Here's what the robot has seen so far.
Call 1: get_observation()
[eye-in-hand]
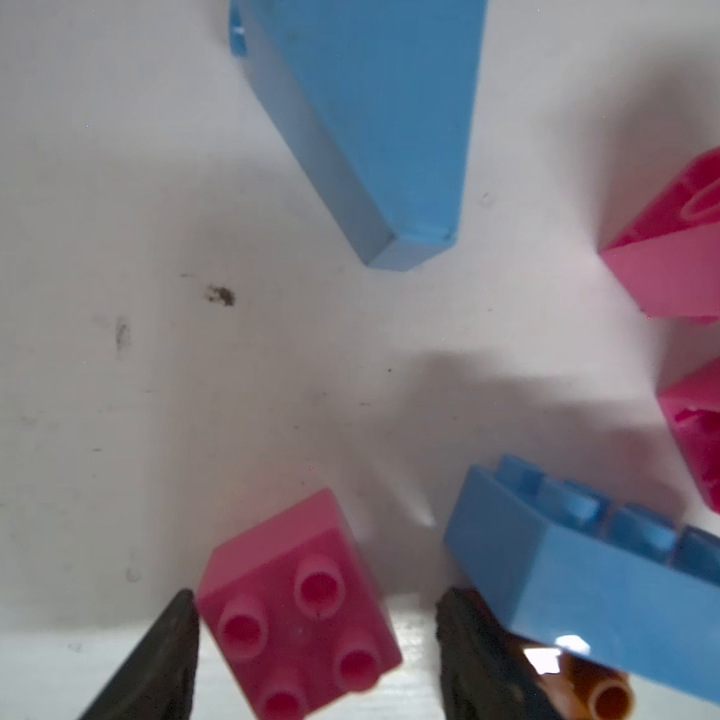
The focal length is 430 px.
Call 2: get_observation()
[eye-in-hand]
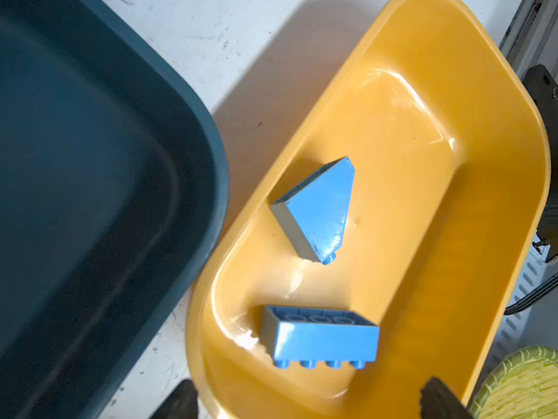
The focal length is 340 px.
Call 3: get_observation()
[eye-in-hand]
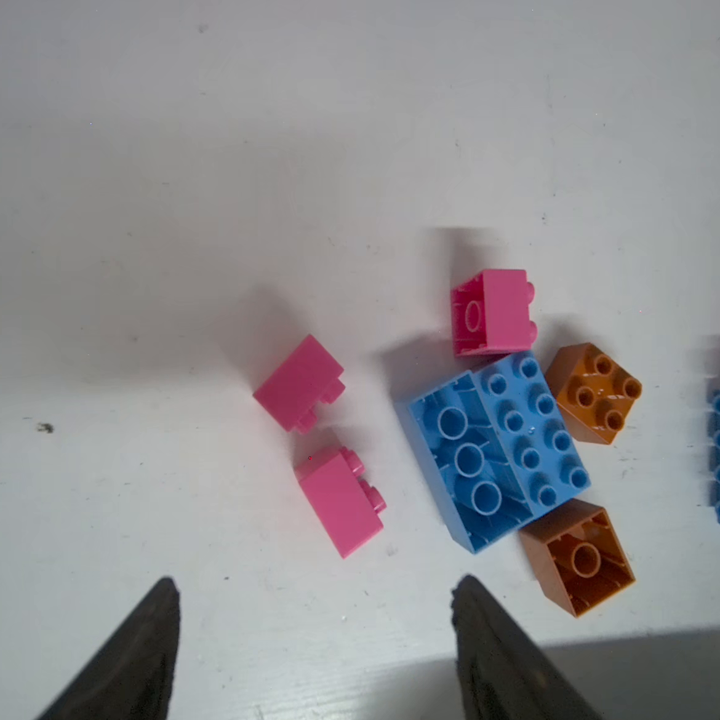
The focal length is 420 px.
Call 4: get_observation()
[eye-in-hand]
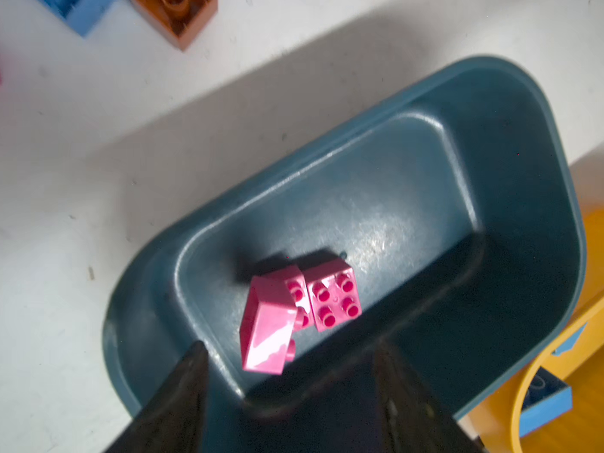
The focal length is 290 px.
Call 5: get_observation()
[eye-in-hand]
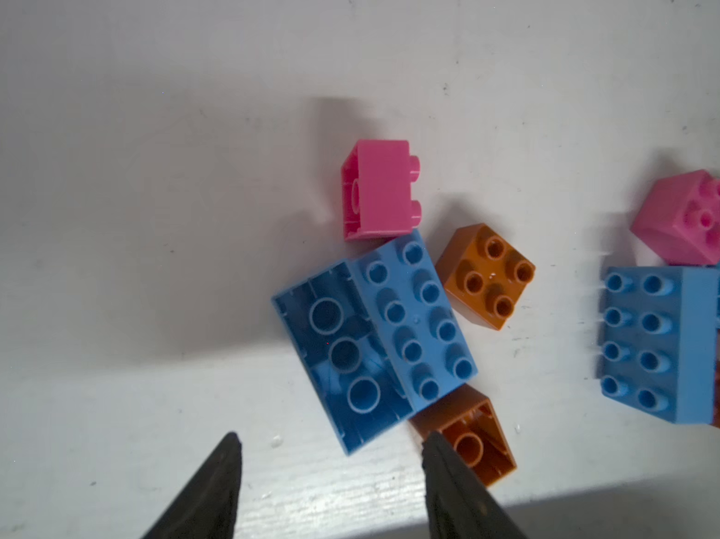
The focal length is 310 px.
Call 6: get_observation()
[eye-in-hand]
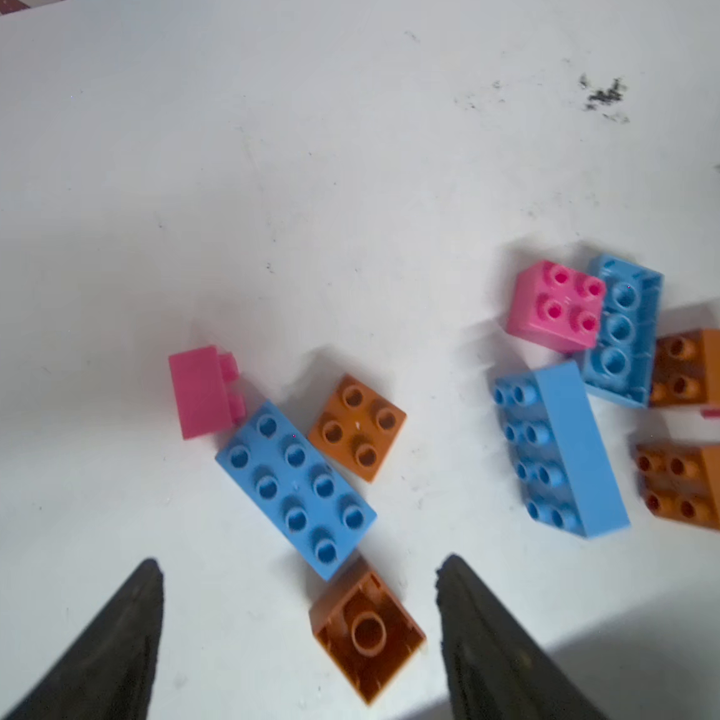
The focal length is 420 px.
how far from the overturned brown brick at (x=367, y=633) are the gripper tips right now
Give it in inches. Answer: 3.6 inches.
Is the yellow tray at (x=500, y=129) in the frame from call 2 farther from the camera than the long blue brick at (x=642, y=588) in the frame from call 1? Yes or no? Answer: Yes.
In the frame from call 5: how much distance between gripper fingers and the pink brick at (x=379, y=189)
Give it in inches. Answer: 3.2 inches.
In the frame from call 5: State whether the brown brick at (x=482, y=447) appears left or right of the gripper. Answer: Right.
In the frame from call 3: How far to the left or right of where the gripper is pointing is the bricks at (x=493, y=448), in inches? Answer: 3.1 inches to the right.
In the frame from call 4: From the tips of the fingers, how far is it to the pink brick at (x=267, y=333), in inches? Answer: 1.8 inches.
